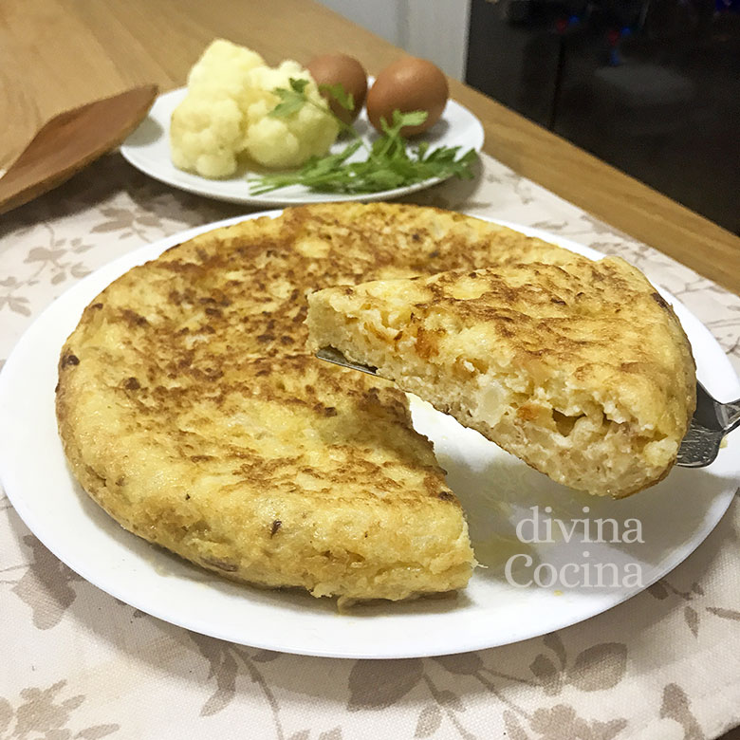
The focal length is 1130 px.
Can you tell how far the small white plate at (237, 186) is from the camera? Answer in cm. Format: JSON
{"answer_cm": 66.0}
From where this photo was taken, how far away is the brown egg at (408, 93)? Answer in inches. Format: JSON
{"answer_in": 27.2}
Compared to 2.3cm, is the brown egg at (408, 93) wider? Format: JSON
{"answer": true}
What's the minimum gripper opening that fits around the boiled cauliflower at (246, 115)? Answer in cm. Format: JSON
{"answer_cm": 9.5}
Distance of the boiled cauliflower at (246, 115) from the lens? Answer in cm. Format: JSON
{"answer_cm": 67.3}
